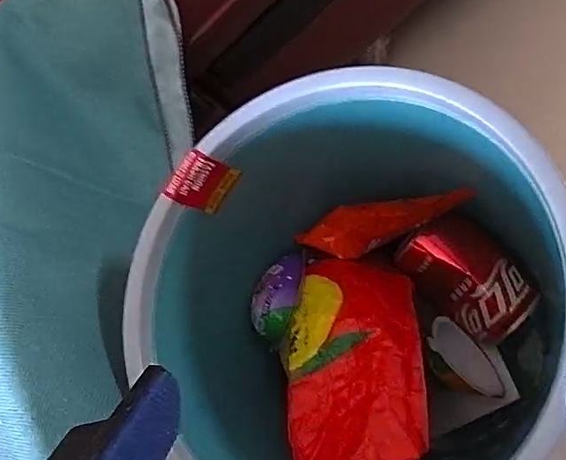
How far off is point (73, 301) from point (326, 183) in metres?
0.170

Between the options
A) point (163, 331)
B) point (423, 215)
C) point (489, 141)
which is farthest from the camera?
point (423, 215)

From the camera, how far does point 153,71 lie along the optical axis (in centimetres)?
45.9

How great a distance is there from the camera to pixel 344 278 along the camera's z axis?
333 mm

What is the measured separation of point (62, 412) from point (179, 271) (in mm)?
107

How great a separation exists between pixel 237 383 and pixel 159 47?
0.966 ft

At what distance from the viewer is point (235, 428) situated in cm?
30.2

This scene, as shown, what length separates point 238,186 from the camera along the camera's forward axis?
31.6 centimetres

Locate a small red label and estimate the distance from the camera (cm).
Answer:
(201, 185), 29.9 cm

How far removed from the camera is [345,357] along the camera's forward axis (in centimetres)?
28.3

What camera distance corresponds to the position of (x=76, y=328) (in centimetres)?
28.5

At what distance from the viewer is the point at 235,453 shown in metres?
0.281

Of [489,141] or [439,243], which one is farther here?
[439,243]

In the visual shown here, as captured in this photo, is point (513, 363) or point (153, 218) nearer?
point (153, 218)

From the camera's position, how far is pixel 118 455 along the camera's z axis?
0.292 feet

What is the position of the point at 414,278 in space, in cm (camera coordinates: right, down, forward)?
(8.8, 3.3, 35.7)

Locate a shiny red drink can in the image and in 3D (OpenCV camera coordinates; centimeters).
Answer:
(471, 298), at (12.2, 4.5, 33.5)

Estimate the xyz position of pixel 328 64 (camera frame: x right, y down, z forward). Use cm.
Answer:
(5.1, -20.0, 63.2)

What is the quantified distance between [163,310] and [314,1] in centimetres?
38.8

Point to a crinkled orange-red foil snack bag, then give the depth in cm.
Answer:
[360,408], 25.3 cm
